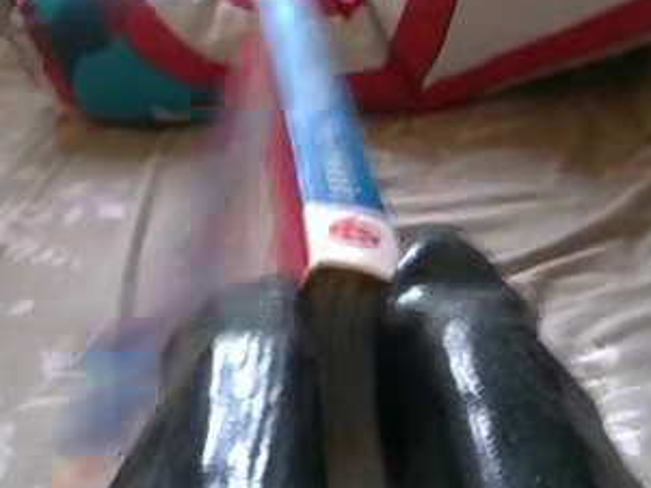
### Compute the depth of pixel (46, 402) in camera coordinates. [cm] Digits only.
66.4

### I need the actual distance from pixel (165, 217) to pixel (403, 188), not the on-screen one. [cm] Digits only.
23.6

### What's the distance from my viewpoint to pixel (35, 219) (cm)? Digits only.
91.2

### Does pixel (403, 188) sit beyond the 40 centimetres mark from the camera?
yes

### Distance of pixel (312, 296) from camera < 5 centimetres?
no

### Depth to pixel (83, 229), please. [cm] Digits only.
87.0

